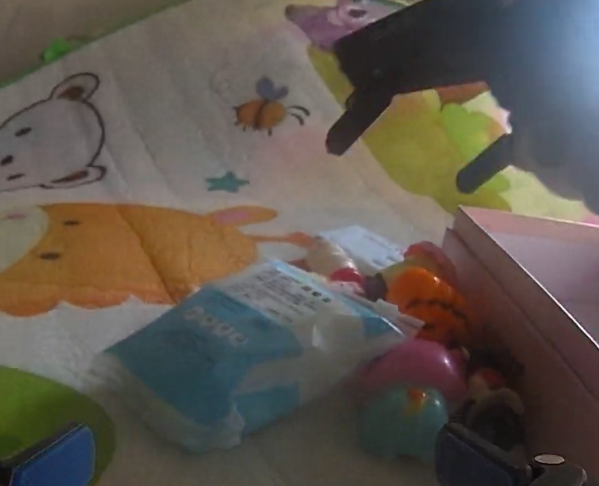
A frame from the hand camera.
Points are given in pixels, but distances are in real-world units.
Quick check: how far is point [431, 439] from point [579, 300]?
249 mm
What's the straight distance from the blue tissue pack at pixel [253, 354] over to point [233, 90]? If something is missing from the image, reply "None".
446 mm
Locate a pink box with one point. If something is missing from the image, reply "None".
[584, 340]
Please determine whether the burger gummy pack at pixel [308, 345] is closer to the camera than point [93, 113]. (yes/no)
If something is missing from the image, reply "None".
None
